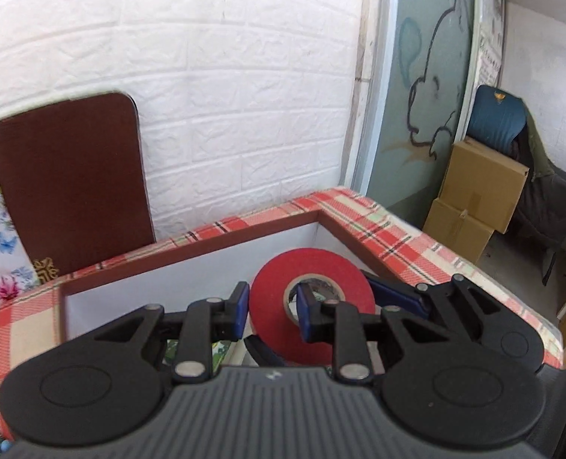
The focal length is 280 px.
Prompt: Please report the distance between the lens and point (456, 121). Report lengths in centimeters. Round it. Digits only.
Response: 110

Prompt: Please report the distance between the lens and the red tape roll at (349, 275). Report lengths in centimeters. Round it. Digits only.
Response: 14

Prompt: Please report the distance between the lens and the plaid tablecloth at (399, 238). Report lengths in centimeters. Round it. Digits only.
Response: 45

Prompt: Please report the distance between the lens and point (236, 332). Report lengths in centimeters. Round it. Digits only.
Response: 10

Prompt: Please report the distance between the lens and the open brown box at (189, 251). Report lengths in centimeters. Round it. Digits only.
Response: 24

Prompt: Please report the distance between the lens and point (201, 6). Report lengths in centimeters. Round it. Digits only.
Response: 28

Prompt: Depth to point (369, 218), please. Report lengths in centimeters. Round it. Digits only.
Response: 49

